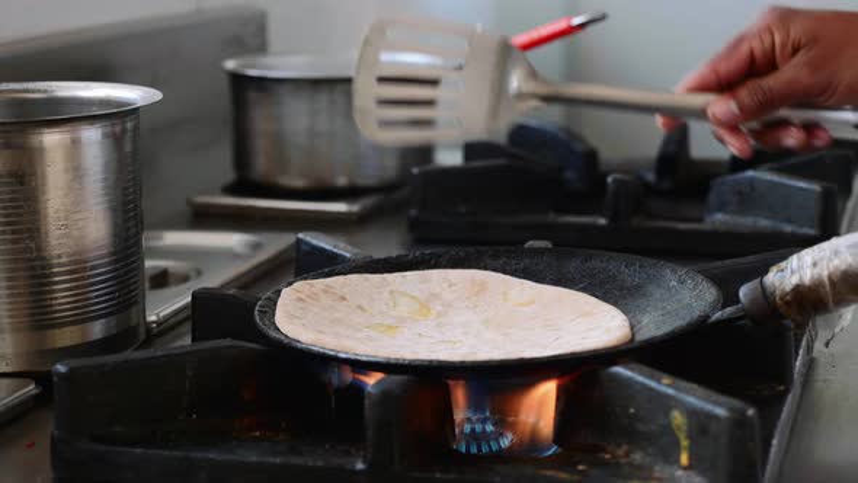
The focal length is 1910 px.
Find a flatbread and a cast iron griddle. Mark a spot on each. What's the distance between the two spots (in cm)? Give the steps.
Flatbread: at (448, 316), depth ≈ 101.1 cm
Cast iron griddle: at (570, 269), depth ≈ 106.7 cm
Offset in the image plane ≈ 7.3 cm
Depth offset = 106.7 - 101.1 = 5.6 cm
Total distance = sqrt(offset in the image plane^2 + depth offset^2) = sqrt(7.3^2 + 5.6^2) = 9.2 cm
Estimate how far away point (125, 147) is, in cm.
103.3
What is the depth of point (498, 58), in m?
1.277
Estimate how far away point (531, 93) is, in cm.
127.1
